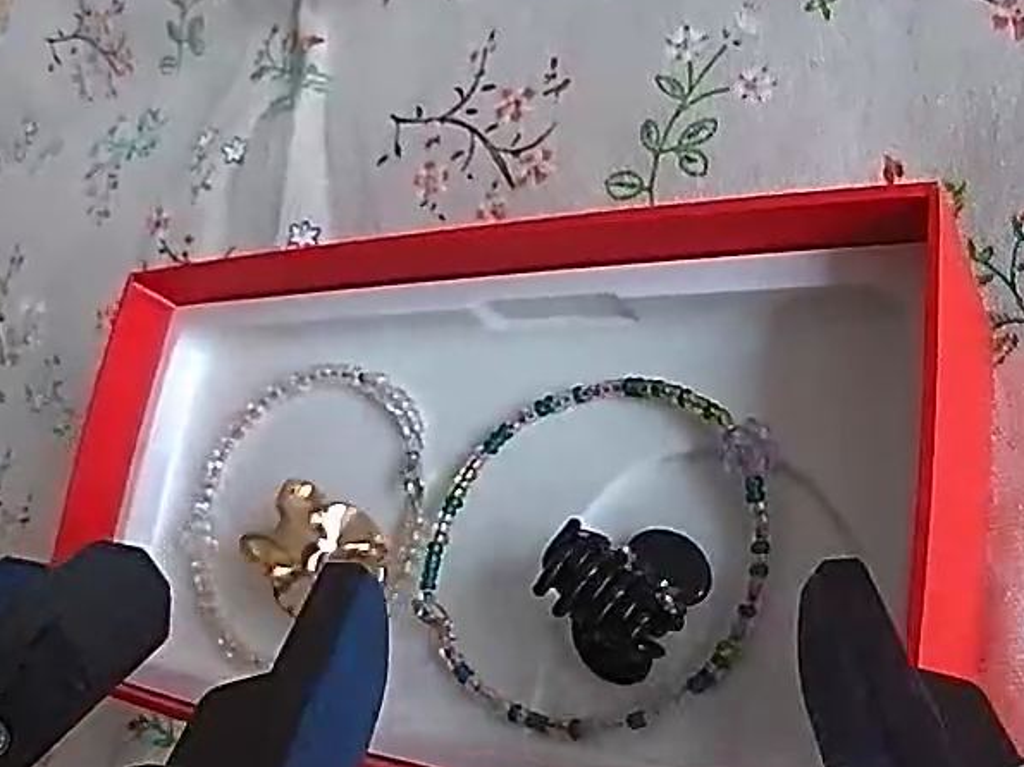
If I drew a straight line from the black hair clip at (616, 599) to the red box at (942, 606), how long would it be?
4.9 centimetres

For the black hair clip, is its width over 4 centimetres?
No

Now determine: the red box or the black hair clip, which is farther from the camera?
The black hair clip

